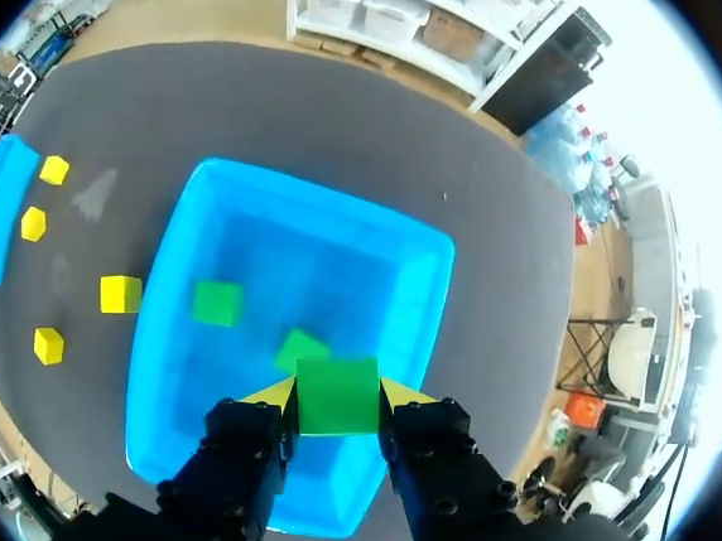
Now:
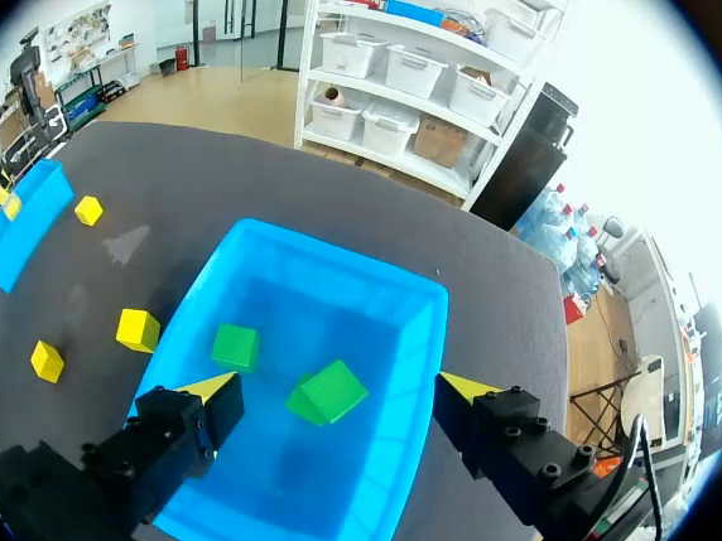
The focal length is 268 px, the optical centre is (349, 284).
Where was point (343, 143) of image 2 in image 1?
[342, 30]
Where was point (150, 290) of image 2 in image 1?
[128, 241]
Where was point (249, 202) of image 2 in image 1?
[222, 120]
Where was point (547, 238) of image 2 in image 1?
[561, 155]
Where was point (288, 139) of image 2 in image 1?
[279, 30]
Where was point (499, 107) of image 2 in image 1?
[522, 15]
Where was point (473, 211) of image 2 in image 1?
[485, 110]
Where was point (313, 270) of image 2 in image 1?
[295, 210]
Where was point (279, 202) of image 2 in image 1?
[257, 116]
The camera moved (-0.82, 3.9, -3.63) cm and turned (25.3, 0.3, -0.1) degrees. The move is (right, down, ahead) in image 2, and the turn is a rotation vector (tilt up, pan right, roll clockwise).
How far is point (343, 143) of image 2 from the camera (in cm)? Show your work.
In image 1: (342, 30)
Lens distortion: too large to triangulate
Depth by eye ≈ 136.2 cm
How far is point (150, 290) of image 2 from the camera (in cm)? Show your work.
In image 1: (128, 241)
Lens distortion: too large to triangulate
Depth by eye ≈ 21.9 cm
